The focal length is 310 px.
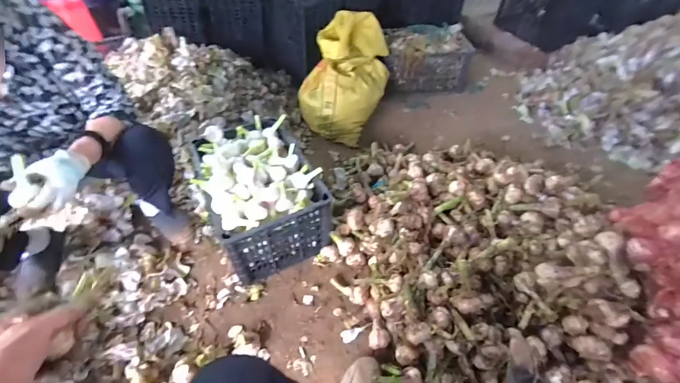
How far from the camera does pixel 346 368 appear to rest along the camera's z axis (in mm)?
778

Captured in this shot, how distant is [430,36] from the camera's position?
1.60 metres

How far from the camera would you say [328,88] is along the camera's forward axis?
1279 millimetres

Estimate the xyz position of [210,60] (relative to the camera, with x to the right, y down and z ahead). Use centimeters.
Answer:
(-55.5, -55.9, 133.8)

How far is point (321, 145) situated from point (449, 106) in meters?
0.72

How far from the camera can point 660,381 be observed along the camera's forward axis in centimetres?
63.3

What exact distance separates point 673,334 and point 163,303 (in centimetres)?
120.3

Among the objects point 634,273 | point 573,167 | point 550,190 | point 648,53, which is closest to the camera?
point 634,273

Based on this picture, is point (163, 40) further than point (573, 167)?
Yes

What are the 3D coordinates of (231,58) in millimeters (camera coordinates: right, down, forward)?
(-482, -591, 1392)

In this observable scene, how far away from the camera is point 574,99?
60.48 inches

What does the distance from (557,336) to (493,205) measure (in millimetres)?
351

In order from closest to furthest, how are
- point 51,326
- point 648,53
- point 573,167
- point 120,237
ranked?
point 51,326, point 120,237, point 573,167, point 648,53

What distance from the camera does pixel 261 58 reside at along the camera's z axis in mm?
1605

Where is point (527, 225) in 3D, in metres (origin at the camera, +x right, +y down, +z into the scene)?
(0.522, 0.094, 0.871)

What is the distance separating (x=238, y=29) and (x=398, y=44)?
774 millimetres

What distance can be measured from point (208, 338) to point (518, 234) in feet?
2.83

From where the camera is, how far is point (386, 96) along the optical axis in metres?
1.69

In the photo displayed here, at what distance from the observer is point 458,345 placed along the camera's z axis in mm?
692

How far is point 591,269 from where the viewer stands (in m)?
0.70

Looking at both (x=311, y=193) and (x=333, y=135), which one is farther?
(x=333, y=135)

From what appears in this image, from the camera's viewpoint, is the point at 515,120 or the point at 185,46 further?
the point at 515,120

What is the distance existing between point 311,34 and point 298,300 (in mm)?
1177
